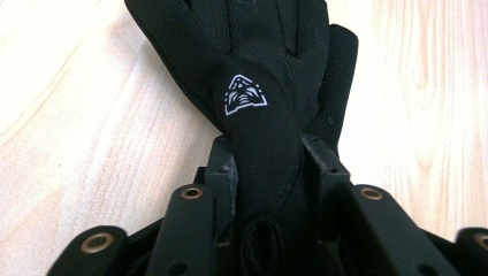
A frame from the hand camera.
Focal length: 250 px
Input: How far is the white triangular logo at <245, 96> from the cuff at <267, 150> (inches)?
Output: They're about 0.8 in apart.
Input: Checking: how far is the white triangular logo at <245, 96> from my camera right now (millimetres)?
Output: It's roughly 90 mm from the lens.
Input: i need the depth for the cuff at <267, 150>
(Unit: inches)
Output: The cuff at <267, 150> sits about 3.3 in away.
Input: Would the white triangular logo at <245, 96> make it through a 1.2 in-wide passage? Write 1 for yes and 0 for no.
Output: 1
